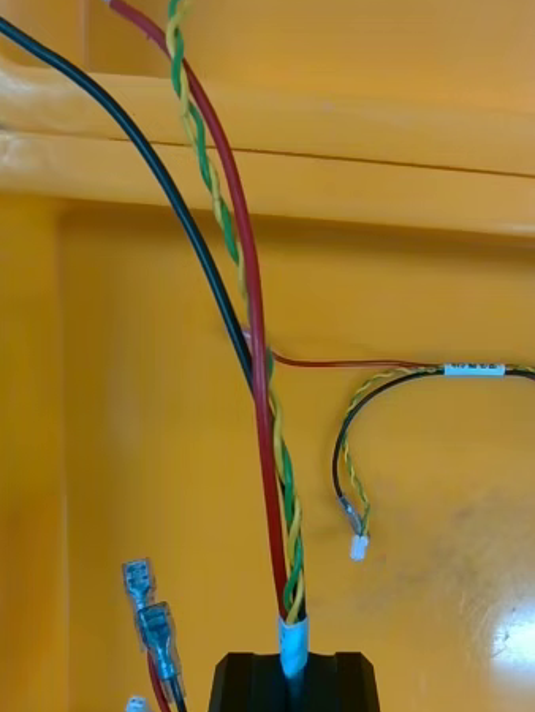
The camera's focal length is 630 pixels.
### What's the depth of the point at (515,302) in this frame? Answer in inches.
~9.1 in.

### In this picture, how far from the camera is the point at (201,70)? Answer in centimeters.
~21.5 cm.

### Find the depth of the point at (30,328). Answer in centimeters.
~21.7 cm.

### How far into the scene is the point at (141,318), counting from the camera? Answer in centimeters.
~23.6 cm.

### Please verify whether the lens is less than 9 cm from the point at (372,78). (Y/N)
N.

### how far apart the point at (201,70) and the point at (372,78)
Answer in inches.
~2.3 in.

